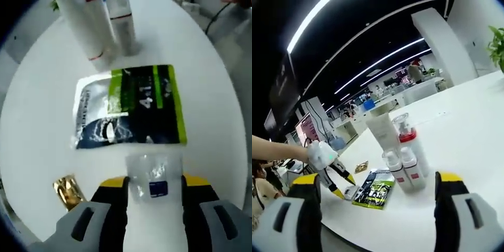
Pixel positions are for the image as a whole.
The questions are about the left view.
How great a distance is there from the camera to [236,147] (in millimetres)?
99

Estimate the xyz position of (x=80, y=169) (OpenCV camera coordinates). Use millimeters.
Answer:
(-69, 60, 144)

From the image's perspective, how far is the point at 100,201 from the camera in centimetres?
6.7

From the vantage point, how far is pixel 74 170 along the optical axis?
0.478 feet

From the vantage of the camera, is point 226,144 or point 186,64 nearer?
point 226,144

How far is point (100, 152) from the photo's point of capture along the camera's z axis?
141mm

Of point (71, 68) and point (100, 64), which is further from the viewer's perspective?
point (71, 68)

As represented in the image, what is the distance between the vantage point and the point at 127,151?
0.438 ft

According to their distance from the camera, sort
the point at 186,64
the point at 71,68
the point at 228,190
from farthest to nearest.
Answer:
the point at 71,68 > the point at 186,64 > the point at 228,190

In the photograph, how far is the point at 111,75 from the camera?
0.532 ft

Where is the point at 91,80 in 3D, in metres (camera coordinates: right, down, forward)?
(-0.063, -0.077, 0.173)

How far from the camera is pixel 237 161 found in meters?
0.094

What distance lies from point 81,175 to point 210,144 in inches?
7.21

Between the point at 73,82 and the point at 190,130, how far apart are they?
8.25 inches

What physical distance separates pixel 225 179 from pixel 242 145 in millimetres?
63

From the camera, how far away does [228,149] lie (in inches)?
4.06

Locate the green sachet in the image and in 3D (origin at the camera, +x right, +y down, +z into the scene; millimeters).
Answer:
[135,107], at (11, -23, 140)

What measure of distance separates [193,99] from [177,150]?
7.4 cm
